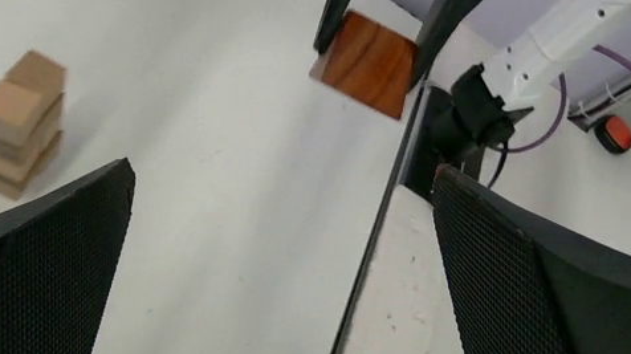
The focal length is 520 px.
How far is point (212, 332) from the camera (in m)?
0.461
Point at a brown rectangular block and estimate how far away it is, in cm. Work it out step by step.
Location: (12, 109)
Endpoints: (1, 139), (20, 87)
Apparent span = √((20 - 1)² + (139 - 87)²) = 55 px
Physical span ≈ 3.8 cm
Depth = focal length · physical span / apparent span = 520 · 3.8 / 55 = 35.9 cm
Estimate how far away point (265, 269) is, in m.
0.516
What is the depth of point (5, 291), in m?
0.086
